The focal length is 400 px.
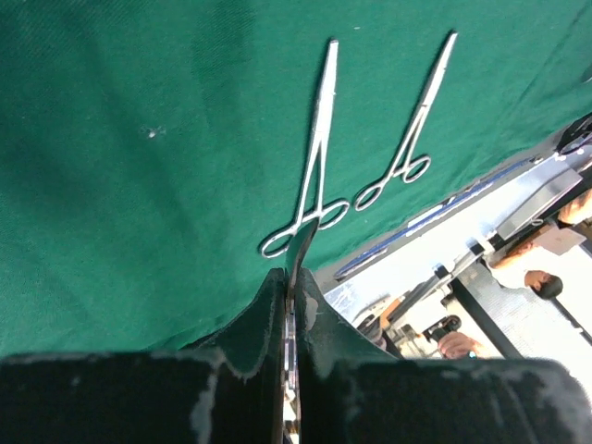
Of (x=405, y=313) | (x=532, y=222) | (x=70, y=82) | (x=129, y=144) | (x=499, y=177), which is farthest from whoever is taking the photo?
(x=405, y=313)

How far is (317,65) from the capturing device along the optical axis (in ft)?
0.483

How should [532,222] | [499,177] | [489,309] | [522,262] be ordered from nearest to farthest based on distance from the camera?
[499,177] → [532,222] → [522,262] → [489,309]

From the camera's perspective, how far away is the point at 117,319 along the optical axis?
0.222 meters

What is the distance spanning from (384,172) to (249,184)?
119 mm

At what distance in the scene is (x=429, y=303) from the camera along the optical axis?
1.153 metres

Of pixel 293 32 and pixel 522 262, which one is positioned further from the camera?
pixel 522 262

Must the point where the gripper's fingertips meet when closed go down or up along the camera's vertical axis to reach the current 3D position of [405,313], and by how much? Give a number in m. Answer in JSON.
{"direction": "down", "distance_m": 0.239}

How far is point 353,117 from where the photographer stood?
19.0 centimetres

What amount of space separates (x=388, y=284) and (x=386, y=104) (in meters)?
0.505

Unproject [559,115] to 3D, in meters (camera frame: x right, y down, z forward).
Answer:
(0.268, -0.109, 0.404)

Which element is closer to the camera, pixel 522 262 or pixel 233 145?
pixel 233 145

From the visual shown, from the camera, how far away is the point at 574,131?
492 mm

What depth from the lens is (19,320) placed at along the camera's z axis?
17.2 cm

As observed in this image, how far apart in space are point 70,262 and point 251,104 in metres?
0.096

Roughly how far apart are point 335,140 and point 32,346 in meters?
0.181

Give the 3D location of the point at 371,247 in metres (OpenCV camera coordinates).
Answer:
(0.075, 0.025, 0.400)

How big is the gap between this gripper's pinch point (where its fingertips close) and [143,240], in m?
0.070

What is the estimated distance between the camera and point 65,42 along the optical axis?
0.303 feet

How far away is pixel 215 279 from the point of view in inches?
10.06

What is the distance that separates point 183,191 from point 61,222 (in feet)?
0.149

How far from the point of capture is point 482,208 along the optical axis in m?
0.604

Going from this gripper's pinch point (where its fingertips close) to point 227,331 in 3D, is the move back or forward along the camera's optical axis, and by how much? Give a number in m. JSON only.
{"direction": "back", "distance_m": 0.063}

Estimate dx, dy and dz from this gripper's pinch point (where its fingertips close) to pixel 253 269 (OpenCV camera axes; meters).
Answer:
(-0.027, 0.014, 0.130)

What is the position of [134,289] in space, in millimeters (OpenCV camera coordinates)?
(-84, 35, 207)

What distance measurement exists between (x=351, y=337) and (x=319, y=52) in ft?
0.341

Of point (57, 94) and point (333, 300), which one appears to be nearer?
point (57, 94)
